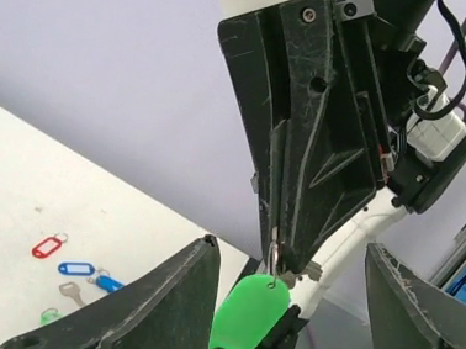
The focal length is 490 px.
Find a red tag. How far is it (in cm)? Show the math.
Position in the image: (52, 243)
Opposite edges: (35, 256), (59, 238)
Size in the image = sqrt((59 - 35)^2 + (256 - 238)^2) = 30 px
Actual size: about 4.2 cm
Depth = focal length * actual size / size in the image = 490 * 4.2 / 30 = 68.6 cm
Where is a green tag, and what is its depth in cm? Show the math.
Position in the image: (257, 302)
Opposite edges: (223, 302), (264, 337)
Size in the image = sqrt((264 - 223)^2 + (337 - 302)^2) = 54 px
Actual size: about 2.0 cm
Depth = focal length * actual size / size in the image = 490 * 2.0 / 54 = 18.1 cm
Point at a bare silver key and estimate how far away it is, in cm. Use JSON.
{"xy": [68, 290], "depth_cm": 64.6}
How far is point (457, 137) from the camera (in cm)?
55.1
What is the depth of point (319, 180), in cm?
21.0
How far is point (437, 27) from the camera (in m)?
0.724
